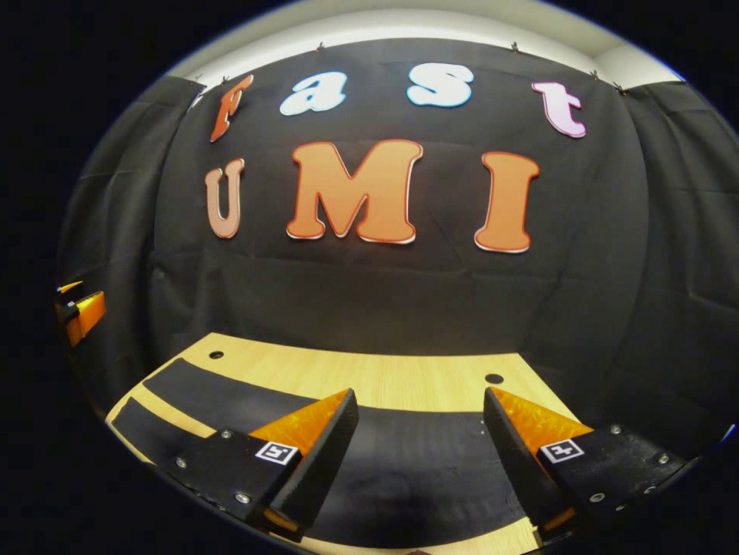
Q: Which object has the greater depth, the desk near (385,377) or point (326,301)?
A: point (326,301)
